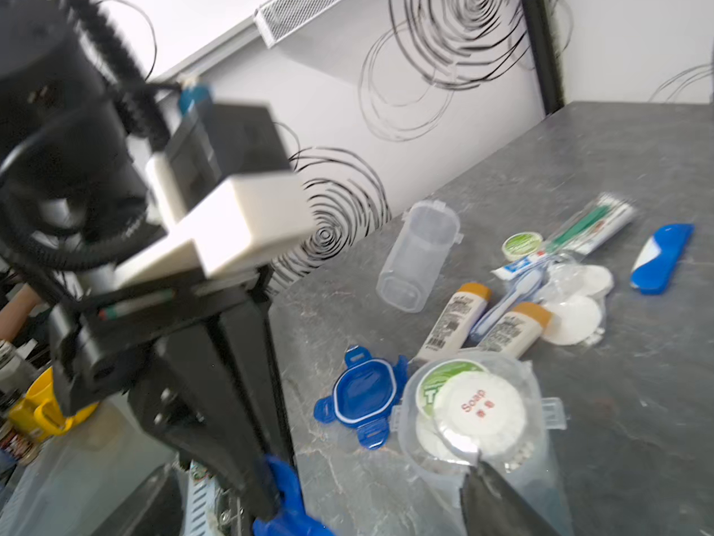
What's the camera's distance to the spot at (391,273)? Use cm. Around 48.1 centimeters
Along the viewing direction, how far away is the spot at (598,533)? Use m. Around 0.268 meters
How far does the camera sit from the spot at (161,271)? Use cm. Around 14.6 centimeters
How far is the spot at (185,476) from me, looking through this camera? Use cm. Around 46.0 centimeters
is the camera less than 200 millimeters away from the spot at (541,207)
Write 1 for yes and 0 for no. 0
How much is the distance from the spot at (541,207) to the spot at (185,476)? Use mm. Around 585 millimeters
